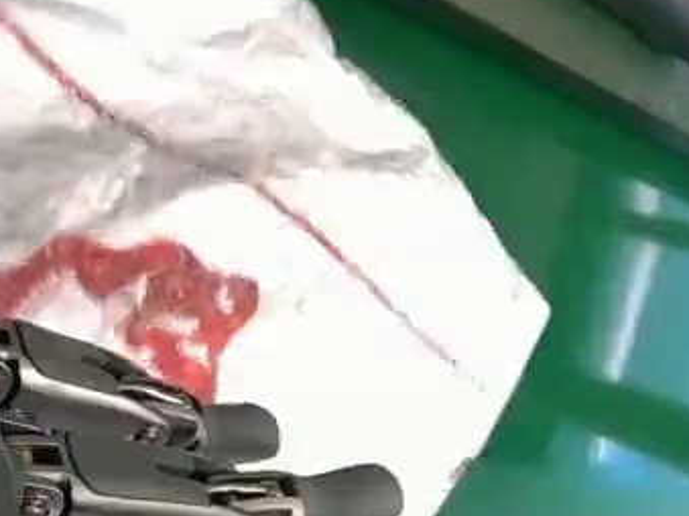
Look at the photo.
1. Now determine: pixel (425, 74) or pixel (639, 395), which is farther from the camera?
pixel (639, 395)
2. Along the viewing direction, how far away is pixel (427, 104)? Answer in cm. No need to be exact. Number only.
35
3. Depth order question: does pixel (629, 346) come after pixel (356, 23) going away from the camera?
yes
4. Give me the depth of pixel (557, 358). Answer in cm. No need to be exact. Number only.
46
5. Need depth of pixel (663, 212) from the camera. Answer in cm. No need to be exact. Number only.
50
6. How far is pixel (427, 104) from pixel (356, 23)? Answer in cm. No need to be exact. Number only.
5
